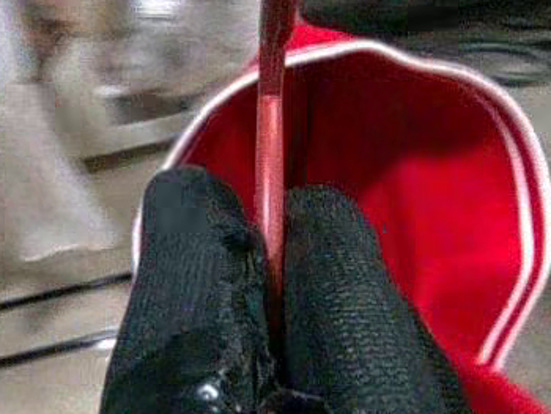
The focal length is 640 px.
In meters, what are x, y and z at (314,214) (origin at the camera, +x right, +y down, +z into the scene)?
(0.005, 0.001, 0.081)

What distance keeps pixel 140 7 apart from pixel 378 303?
2.463ft

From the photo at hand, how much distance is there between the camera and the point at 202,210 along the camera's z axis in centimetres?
7.6

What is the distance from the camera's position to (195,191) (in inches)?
3.12

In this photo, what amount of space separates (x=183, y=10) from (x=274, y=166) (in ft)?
2.42

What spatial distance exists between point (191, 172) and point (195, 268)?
2.1 centimetres

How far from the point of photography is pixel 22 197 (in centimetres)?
90.9

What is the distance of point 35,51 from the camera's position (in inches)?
29.25

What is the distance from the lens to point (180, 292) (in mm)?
65

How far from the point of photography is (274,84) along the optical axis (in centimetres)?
8.7

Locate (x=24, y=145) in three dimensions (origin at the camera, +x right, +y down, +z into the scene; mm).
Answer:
(-349, -84, 844)

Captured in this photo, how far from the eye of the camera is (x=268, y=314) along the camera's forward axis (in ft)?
0.24

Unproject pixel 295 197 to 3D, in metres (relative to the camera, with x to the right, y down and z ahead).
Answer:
(0.002, -0.001, 0.087)

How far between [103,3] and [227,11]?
0.18 m

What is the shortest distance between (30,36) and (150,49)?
152 millimetres

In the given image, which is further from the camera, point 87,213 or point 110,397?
point 87,213

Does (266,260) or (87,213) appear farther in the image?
(87,213)

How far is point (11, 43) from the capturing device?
74.5cm

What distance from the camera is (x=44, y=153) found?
85.1 centimetres

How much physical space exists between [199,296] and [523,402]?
68 millimetres
